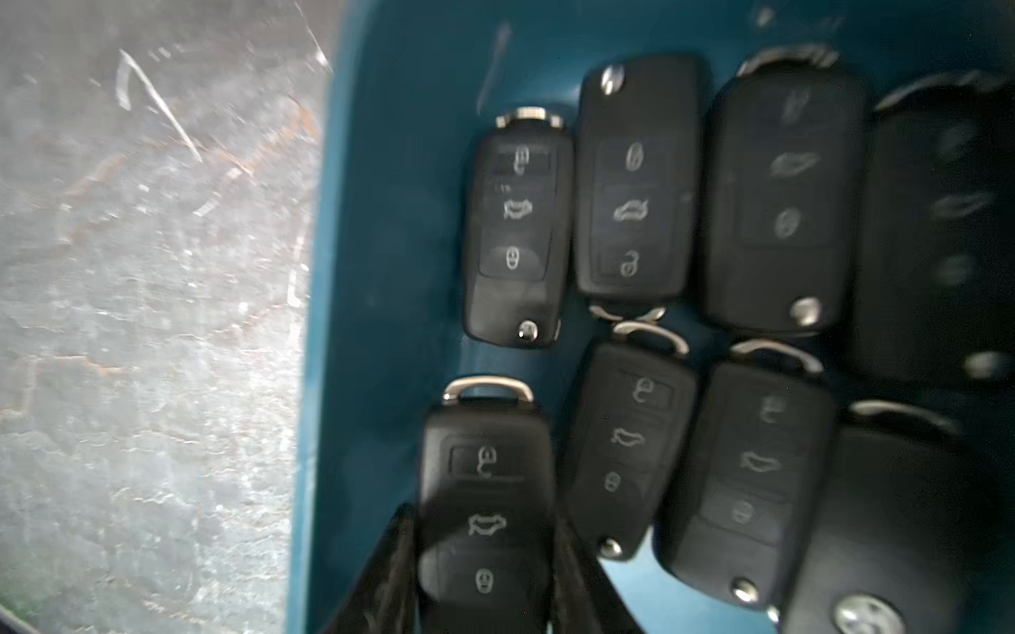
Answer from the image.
I'm about to grab the car key near (519, 194). How wide is it in cm?
3.2cm
how far away is the buttoned fob near (639, 388) from the camera in this shot
Measure in cm.
10.0cm
